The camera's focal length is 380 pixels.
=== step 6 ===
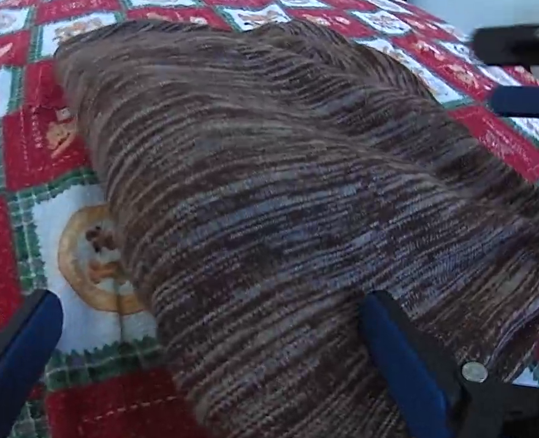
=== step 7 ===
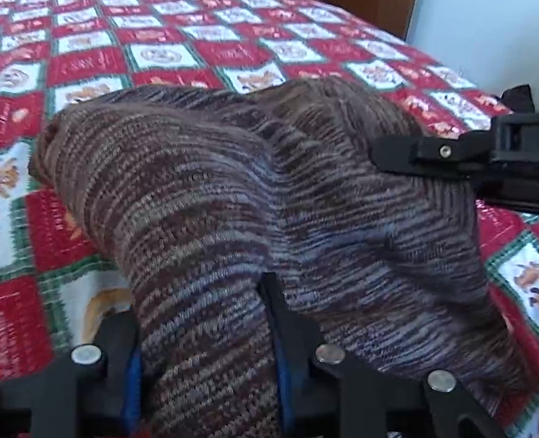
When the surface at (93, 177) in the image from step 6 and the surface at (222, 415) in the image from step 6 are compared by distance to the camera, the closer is the surface at (222, 415) in the image from step 6.
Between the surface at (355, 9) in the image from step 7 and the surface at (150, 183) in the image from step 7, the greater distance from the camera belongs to the surface at (355, 9) in the image from step 7.
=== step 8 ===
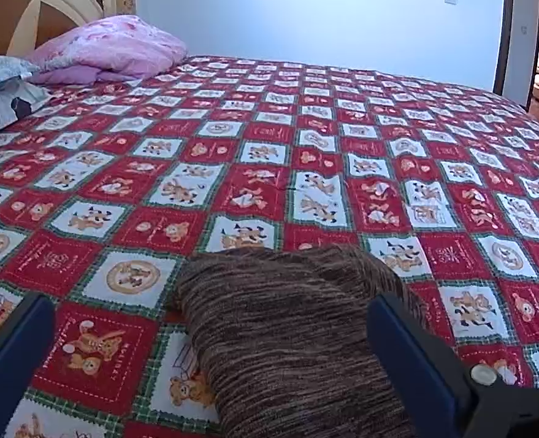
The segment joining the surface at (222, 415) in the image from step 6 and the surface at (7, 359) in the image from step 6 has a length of 5 cm.
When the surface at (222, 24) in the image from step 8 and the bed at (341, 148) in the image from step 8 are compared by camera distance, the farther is the surface at (222, 24) in the image from step 8.
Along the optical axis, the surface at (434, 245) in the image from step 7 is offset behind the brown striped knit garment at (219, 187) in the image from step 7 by 4 cm.
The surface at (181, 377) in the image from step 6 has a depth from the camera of 9 cm.
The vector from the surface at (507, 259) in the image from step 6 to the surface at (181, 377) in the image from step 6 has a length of 13 cm.
